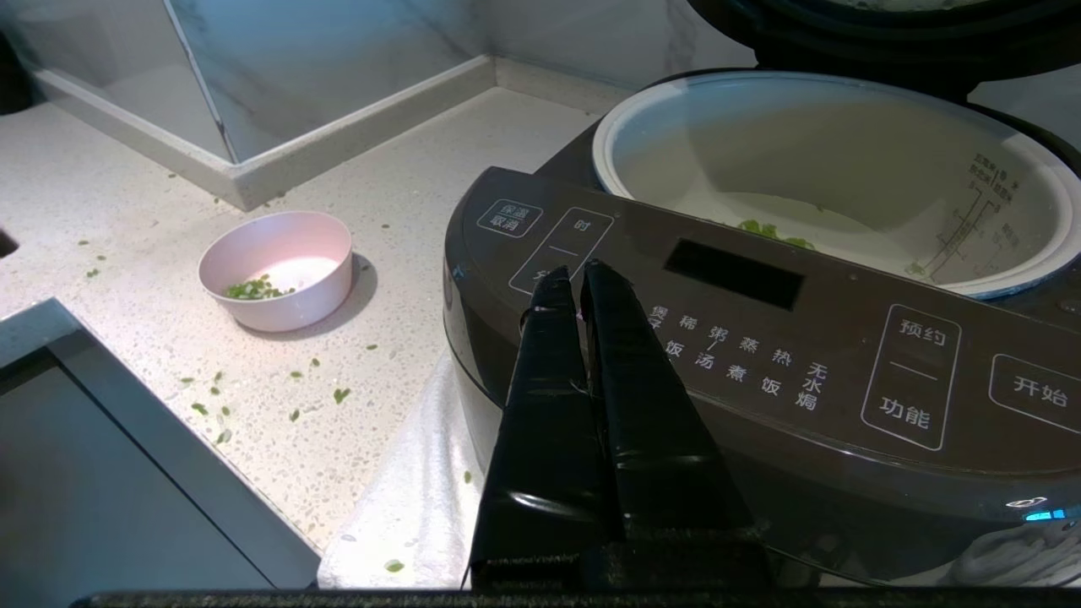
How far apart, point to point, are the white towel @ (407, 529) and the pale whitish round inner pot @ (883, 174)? 38.4 centimeters
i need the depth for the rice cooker 40.5 centimeters
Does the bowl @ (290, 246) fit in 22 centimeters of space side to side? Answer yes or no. Yes
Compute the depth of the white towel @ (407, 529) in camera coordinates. 31.3 centimeters
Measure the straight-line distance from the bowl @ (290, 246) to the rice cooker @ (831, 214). 45.2 centimeters
